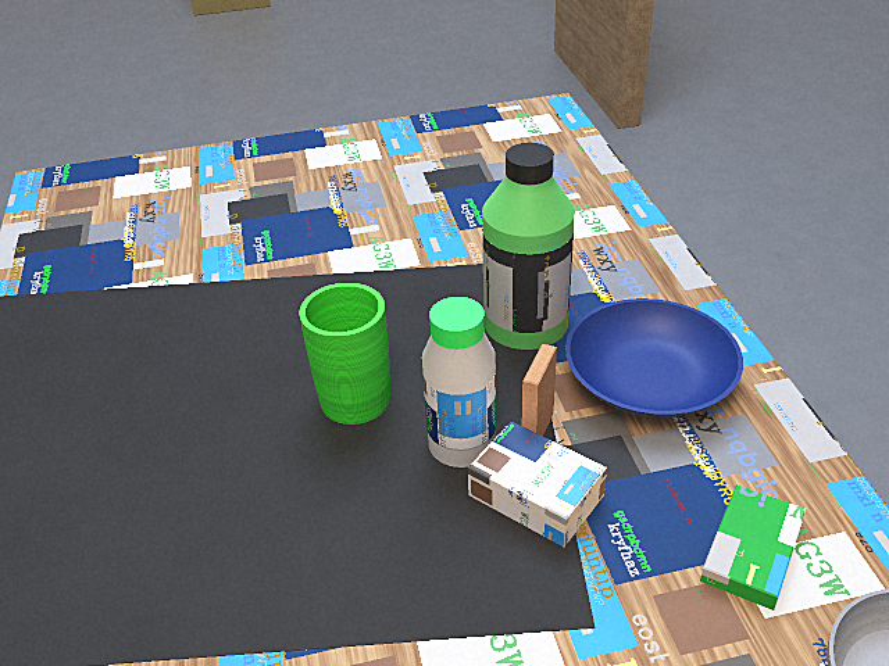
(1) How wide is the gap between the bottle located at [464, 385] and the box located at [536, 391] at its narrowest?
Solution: About 1.6cm
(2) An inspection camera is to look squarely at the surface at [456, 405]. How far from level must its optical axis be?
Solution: About 0°
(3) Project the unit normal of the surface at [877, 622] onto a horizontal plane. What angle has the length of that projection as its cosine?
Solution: About 41°
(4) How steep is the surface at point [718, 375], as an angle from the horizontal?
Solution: About 40°
